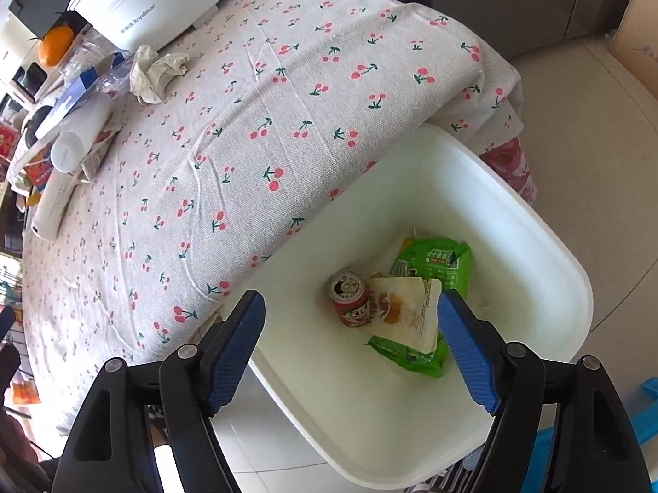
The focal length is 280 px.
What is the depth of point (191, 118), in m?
0.20
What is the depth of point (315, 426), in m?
0.16
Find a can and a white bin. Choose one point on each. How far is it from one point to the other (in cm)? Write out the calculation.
Can: pixel (349, 291), depth ≈ 36.3 cm
White bin: pixel (320, 376), depth ≈ 23.4 cm
Difference across the image ≈ 5.8 cm
Depth difference = 36.3 - 23.4 = 12.9 cm
Distance = √(difference across the image² + depth difference²) = √(5.8² + 12.9²) = 14.1 cm
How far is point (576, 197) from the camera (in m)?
0.39
